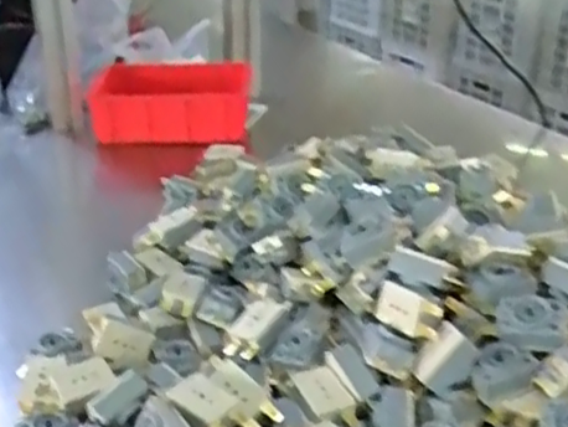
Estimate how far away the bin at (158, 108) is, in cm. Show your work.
Edge pixels: (87, 105), (248, 102)
Actual size ≈ 20.3 cm
Apparent size = √((248 − 87)² + (105 − 102)²) = 161 px
Focal length ≈ 780 px
Depth = focal length × actual size ÷ apparent size = 780 × 20.3 ÷ 161 = 98.3 cm
